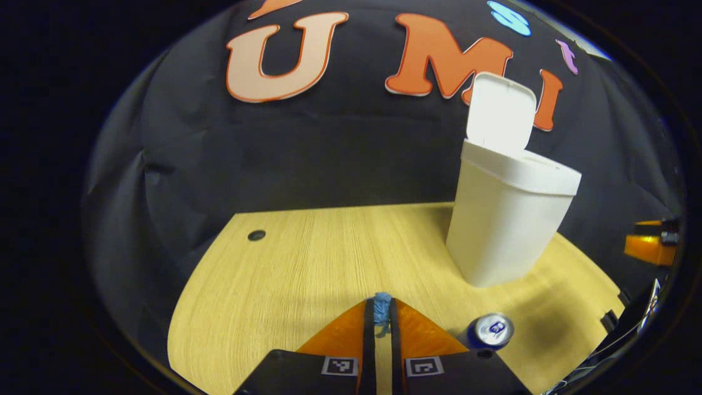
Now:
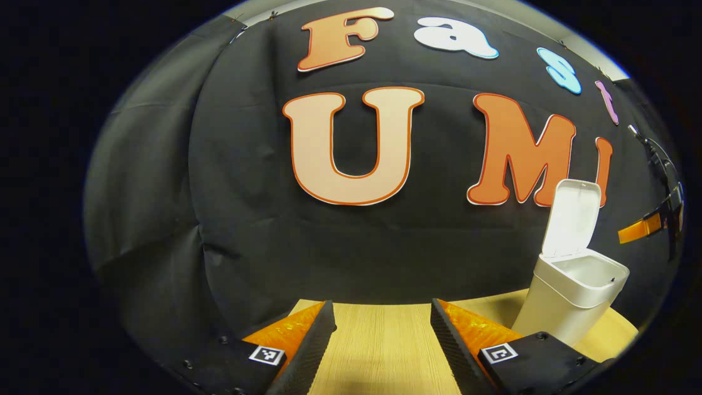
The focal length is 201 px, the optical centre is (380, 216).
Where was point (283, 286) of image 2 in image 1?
[217, 200]
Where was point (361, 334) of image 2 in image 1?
[288, 238]
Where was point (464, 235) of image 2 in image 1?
[385, 127]
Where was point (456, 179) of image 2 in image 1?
[376, 73]
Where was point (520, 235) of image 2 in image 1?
[450, 134]
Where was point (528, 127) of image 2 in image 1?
[454, 40]
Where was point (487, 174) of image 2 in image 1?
[406, 68]
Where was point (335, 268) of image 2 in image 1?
[262, 171]
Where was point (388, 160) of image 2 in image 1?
[309, 59]
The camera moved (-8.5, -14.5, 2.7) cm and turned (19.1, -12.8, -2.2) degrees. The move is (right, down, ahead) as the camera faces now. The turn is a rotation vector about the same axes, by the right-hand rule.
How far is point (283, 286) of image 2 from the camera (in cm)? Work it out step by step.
In image 1: (217, 200)
Lens distortion: too large to triangulate
Depth ≈ 53.9 cm
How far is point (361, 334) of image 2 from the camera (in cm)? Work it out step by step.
In image 1: (288, 238)
Lens distortion: too large to triangulate
Depth ≈ 46.1 cm
